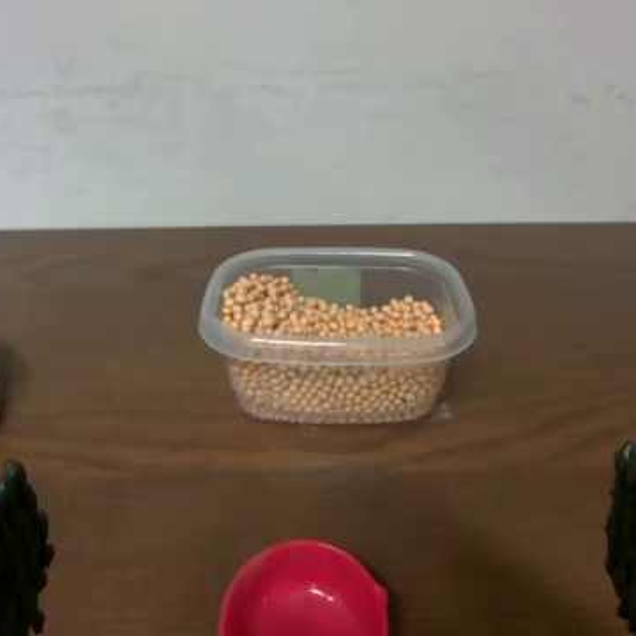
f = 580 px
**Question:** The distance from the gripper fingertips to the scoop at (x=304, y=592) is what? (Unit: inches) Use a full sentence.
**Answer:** Measured at the fingertips, my distance to the scoop at (x=304, y=592) is 6.3 inches.

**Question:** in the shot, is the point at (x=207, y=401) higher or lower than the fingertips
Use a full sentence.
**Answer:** The point at (x=207, y=401) is higher in the shot.

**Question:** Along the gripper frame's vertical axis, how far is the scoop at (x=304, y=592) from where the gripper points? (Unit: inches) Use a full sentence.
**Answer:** The gripper's vertical error to the scoop at (x=304, y=592), expressed in its own frame, is 5.1 inches down.

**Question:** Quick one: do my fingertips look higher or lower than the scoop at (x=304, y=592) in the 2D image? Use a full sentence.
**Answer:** In the 2D image, the fingertips appear higher than the scoop at (x=304, y=592).

